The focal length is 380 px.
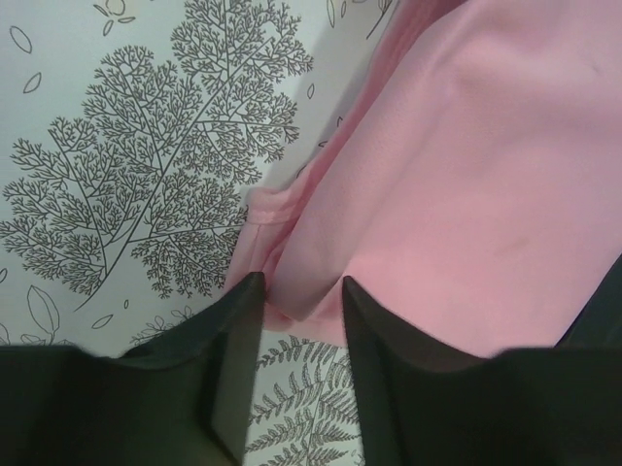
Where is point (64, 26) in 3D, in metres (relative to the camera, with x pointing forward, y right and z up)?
(0.116, -0.073, 0.065)

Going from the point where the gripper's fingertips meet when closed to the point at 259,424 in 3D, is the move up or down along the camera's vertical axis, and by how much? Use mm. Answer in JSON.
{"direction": "down", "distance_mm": 80}

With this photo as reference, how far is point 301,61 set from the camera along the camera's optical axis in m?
0.146

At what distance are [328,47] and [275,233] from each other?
77 millimetres

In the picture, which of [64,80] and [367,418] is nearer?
[367,418]

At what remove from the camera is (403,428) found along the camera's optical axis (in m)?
0.061

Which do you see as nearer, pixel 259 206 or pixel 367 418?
pixel 367 418

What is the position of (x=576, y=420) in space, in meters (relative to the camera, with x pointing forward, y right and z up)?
(0.030, 0.022, -0.015)

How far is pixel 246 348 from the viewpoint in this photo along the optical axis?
11.1 centimetres

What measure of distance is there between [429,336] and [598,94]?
130 mm

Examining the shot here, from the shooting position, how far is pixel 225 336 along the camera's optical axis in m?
0.085

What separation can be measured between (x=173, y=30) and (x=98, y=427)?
127 millimetres

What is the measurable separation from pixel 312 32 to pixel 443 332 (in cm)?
14.5

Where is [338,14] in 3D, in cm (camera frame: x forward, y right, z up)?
(14.6, 1.4, 8.6)

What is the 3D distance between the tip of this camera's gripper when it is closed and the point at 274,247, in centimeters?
2.0

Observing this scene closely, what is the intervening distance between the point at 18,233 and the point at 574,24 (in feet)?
0.687

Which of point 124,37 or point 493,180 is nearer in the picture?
point 124,37

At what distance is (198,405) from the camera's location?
0.063 meters

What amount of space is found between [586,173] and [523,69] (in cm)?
7.0

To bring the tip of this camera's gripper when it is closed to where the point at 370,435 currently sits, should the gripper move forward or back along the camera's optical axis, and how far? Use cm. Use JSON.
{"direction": "back", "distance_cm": 6.5}

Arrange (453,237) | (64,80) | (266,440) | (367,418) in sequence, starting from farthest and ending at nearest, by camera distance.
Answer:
(266,440) → (453,237) → (64,80) → (367,418)

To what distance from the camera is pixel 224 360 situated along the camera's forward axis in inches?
3.21

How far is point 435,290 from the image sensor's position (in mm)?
176

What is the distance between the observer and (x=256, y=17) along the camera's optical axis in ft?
0.444

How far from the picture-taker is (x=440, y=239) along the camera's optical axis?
16.6cm

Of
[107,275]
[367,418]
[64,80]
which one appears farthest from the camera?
[107,275]

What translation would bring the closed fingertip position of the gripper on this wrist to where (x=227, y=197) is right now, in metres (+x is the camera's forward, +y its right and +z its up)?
(0.003, -0.029, 0.034)
